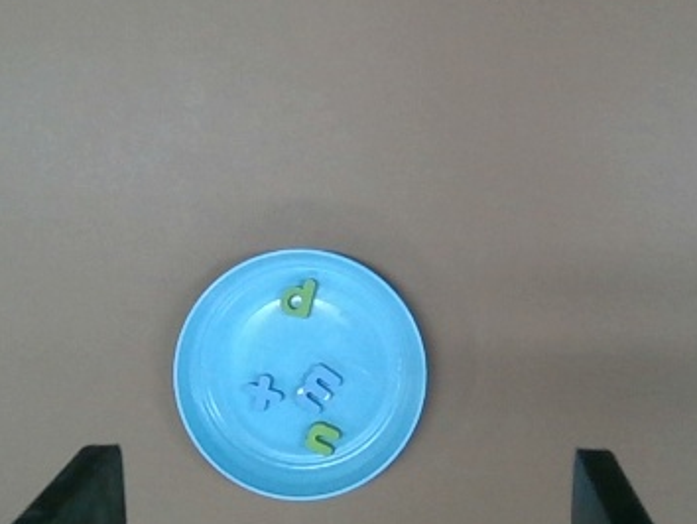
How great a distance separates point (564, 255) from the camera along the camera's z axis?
622 millimetres

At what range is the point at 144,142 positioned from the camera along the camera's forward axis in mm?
633

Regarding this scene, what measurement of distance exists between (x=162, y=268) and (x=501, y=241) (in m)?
0.279

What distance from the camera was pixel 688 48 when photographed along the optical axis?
1.982 ft

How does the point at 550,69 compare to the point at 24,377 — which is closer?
the point at 550,69

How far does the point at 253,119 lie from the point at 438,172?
0.158 m

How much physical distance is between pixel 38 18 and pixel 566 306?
0.496m

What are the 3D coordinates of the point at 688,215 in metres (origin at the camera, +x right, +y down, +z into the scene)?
(0.281, -0.038, 0.614)

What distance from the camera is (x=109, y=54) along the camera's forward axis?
629mm

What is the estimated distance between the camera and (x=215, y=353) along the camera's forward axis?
634mm

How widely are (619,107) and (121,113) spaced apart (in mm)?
411

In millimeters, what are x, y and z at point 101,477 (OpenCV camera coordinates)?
(-45, 39, 146)

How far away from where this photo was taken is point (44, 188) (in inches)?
25.19

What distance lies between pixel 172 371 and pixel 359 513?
193 millimetres

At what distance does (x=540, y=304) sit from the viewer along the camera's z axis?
0.626 metres

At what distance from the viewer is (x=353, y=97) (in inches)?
24.46

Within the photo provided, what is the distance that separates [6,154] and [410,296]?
0.352 m

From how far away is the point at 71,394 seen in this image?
0.651 meters

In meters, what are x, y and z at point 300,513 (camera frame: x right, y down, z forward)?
(-0.039, 0.206, 0.648)
